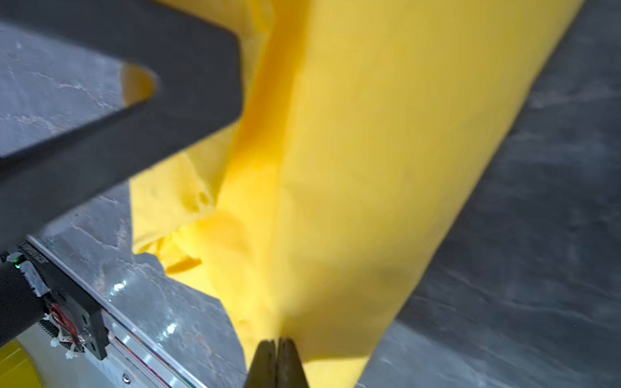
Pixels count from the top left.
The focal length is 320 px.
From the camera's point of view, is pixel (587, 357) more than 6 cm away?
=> yes
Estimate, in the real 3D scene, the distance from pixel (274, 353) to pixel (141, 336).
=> around 19.0 cm
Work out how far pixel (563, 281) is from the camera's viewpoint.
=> around 7.9 cm
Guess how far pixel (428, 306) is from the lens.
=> around 9.9 cm
